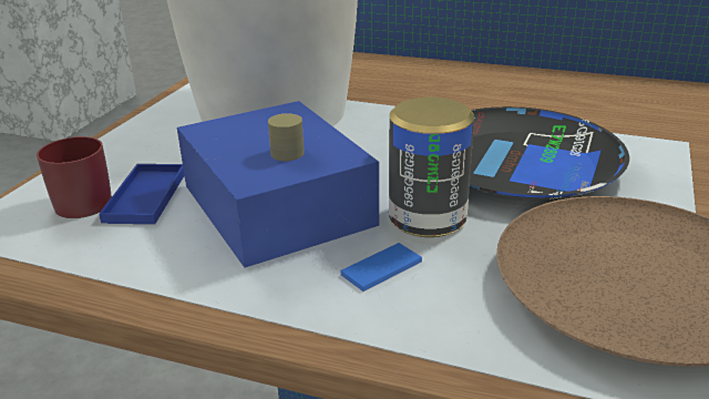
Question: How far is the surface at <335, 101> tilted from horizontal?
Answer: 81 degrees

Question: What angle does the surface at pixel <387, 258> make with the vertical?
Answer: 90 degrees

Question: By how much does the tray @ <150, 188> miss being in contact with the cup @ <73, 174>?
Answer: 4 millimeters

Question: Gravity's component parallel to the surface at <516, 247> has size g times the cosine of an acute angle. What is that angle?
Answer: 60 degrees

